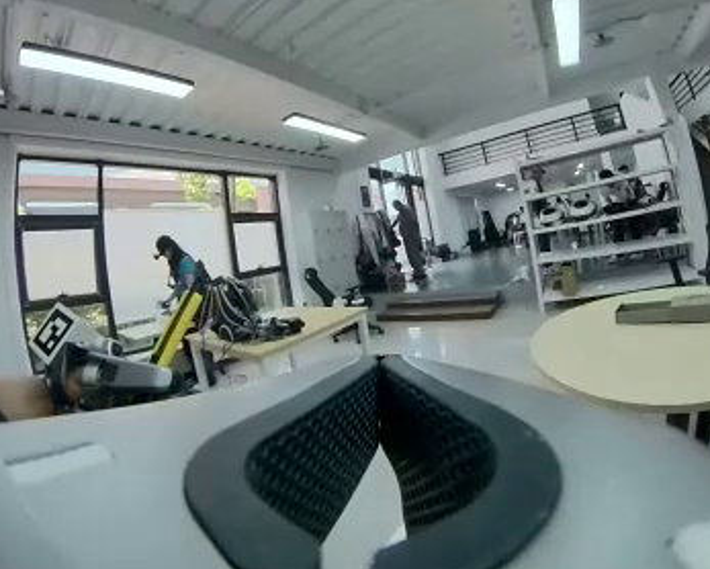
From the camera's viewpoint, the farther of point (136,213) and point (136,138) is point (136,213).
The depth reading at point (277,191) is 488 centimetres.
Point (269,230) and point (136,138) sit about 239 centimetres from each other.
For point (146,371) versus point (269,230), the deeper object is point (269,230).
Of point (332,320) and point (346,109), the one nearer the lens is point (332,320).
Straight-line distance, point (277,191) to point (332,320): 336 centimetres.
